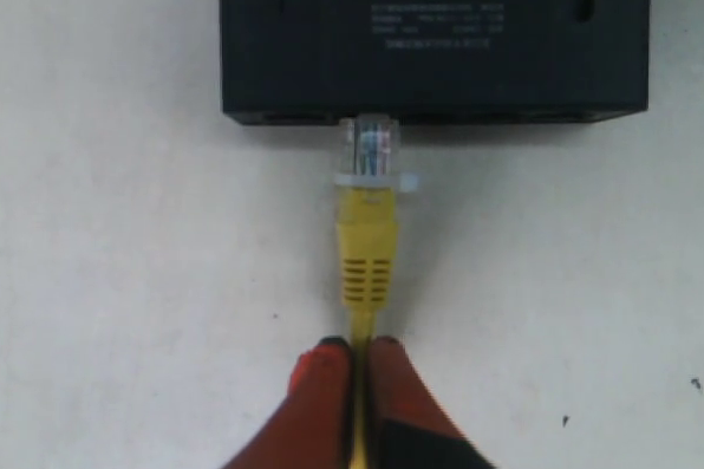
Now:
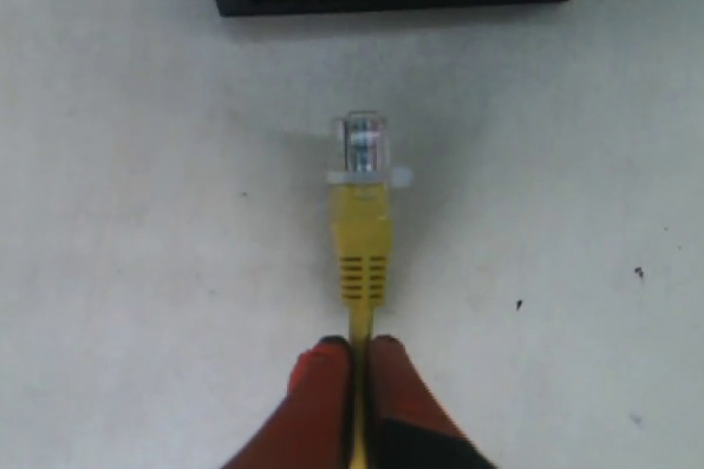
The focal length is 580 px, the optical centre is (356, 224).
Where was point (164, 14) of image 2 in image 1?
[210, 156]
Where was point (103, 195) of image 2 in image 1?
[154, 330]
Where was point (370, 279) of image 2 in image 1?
moved
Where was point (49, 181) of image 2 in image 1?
[104, 319]
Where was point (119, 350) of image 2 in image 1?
out of view
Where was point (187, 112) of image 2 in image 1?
[232, 247]
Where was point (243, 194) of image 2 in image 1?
[288, 323]
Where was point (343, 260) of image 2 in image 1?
moved
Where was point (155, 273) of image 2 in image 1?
[204, 404]
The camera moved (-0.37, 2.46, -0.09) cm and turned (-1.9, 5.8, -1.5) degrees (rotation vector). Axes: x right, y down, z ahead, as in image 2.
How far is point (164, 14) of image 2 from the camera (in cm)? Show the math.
Match in image 1: (210, 156)
Lens distortion: small
Corrected for the turn = (210, 156) rotated by (1.9, -5.8, 1.5) degrees = (147, 129)
Parallax in y = 129 - 14 = 115 px
Pixels from centre = 129 - 224 = -95 px
Depth = (focal length × move down - pixels from centre × move ahead) / parallax = (580 × 2.46 - (-95) × (-0.09)) / 115 = (1426.8 - 8.55) / 115 = 1418.25 / 115 = 12.3 cm
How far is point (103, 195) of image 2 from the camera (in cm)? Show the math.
Match in image 1: (154, 330)
Lens distortion: small
Corrected for the turn = (154, 330) rotated by (1.9, -5.8, 1.5) degrees = (84, 308)
Parallax in y = 308 - 195 = 113 px
Pixels from centre = 308 - 224 = 84 px
Depth = (focal length × move down - pixels from centre × move ahead) / parallax = (580 × 2.46 - 84 × (-0.09)) / 113 = (1426.8 - (-7.56)) / 113 = 1434.36 / 113 = 12.7 cm
